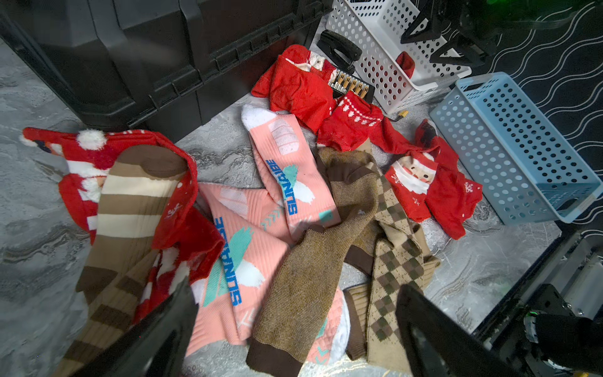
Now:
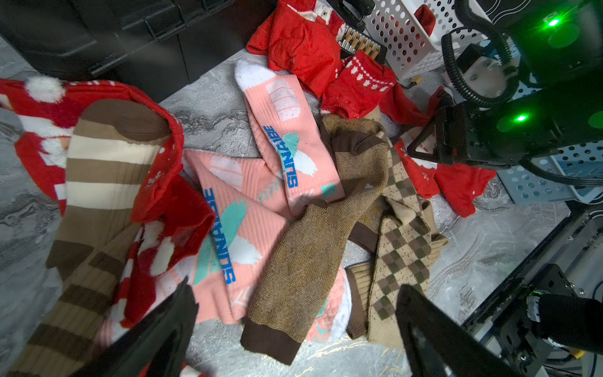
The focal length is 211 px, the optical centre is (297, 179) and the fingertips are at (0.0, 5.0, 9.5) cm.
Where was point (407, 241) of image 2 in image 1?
[401, 263]
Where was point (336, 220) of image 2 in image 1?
[333, 244]
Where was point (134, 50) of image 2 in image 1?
[162, 105]
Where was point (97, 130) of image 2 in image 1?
[127, 170]
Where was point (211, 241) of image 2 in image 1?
[220, 265]
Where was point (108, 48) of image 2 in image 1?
[143, 106]
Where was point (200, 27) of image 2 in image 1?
[213, 82]
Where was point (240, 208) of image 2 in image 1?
[246, 234]
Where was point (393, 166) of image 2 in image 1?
[384, 192]
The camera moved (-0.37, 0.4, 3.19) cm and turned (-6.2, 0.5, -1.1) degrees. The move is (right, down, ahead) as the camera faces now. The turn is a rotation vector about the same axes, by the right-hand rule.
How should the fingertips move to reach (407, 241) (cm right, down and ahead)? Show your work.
Match in image 1: (401, 263)
Lens distortion: small
With the camera's turn undone = (401, 263) rotated by (6.2, -0.5, 1.1) degrees = (394, 239)
Disparity in x = 394 - 407 = -13 px
Pixels from centre = 394 - 297 = 97 px
Depth = (focal length * move right - pixels from centre * move ahead) / disparity = (211 * (-0.37) - 97 * 3.19) / (-13) = (-78.07 - 309.43) / (-13) = -387.5 / (-13) = 29.8 cm
Right of the camera ≈ 15.6 cm
Down from the camera ≈ 8.3 cm
From the fingertips = (right, down, depth) - fingertips = (15.6, 8.3, 29.8) - (0.0, 5.0, 9.5) = (15.6, 3.3, 20.3) cm
Would closing now pinch that exact spot? no
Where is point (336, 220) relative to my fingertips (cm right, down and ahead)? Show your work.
Match in image 1: (333, 244)
Lens distortion: small
With the camera's turn undone = (333, 244) rotated by (6.2, -0.5, 1.1) degrees = (329, 220)
Disparity in x = 329 - 336 = -7 px, too small to triangulate
Depth ≈ 23.9 cm
Right of the camera ≈ 4.5 cm
Down from the camera ≈ 4.4 cm
From the fingertips = (right, down, depth) - fingertips = (4.5, 4.4, 23.9) - (0.0, 5.0, 9.5) = (4.5, -0.6, 14.4) cm
Would closing now pinch that exact spot? no
